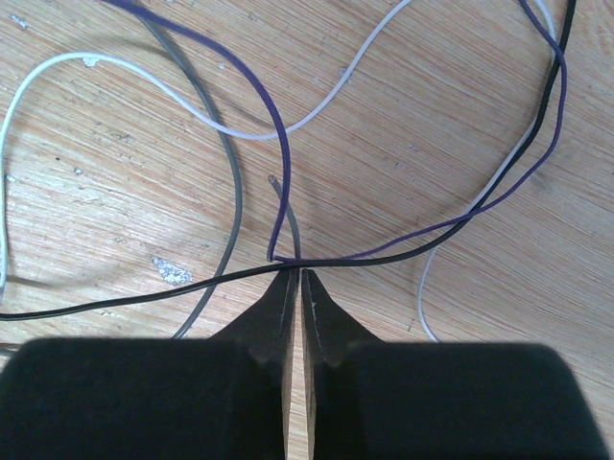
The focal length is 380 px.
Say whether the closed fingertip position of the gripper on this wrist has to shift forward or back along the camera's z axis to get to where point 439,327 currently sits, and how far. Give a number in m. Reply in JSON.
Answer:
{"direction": "forward", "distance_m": 0.040}

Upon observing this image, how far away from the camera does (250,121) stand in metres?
0.145

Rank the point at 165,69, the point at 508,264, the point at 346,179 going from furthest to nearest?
the point at 508,264 → the point at 346,179 → the point at 165,69

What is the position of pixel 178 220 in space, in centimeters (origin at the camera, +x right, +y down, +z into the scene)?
(-5.3, -0.5, 15.3)

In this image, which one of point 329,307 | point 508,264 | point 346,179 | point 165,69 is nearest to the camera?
point 329,307

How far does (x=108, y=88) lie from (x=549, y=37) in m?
0.171

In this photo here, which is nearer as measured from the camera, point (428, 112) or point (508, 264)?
point (428, 112)

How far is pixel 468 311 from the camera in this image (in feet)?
0.619

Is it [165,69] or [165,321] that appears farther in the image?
[165,321]

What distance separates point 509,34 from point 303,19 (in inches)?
3.27

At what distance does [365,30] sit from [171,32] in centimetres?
7.0

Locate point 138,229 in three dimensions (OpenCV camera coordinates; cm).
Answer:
(-6.9, -0.1, 15.2)

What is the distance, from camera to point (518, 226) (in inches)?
6.97

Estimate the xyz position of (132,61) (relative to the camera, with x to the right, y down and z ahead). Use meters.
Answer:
(-0.063, -0.061, 0.133)

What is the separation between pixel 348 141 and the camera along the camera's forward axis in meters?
0.153

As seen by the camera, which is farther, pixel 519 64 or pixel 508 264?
pixel 508 264

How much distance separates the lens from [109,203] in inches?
5.79

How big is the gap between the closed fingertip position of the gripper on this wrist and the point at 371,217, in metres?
0.044

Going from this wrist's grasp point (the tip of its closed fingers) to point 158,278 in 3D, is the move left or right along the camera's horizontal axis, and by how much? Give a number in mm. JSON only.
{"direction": "left", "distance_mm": 58}

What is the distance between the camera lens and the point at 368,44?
141mm

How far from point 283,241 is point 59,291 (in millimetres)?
96

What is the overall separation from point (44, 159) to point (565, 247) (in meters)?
0.233

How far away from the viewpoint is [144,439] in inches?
1.14

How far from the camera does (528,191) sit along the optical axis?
6.77 inches

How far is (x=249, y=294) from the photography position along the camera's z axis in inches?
6.62

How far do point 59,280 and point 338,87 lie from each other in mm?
137

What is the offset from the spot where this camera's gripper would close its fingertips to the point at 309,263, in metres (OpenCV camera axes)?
(0.006, -0.005, 0.015)
